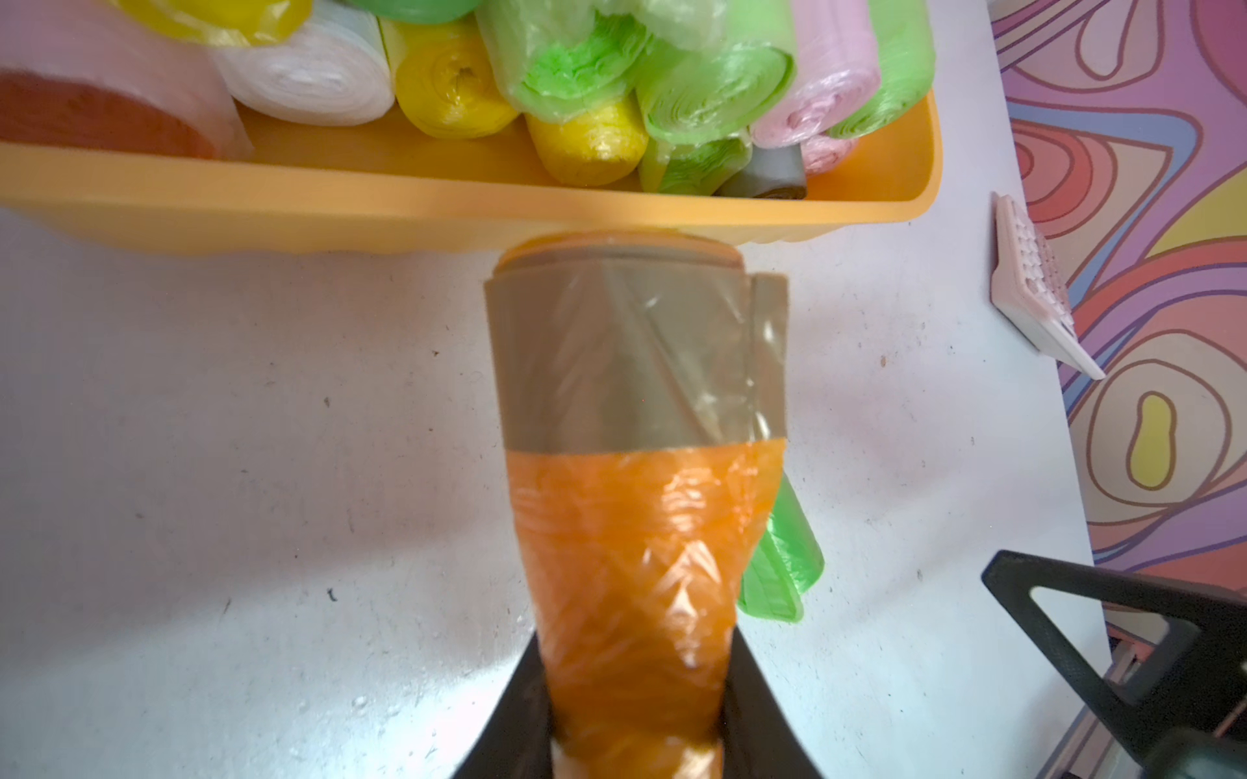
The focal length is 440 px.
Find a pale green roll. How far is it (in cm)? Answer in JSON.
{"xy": [677, 169], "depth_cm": 18.7}
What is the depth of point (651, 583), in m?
0.061
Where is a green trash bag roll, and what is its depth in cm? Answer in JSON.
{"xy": [703, 93], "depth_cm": 13.6}
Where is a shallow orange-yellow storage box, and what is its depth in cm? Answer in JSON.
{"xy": [374, 187], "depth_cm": 8.7}
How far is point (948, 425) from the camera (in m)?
0.331
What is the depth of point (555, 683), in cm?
6.7
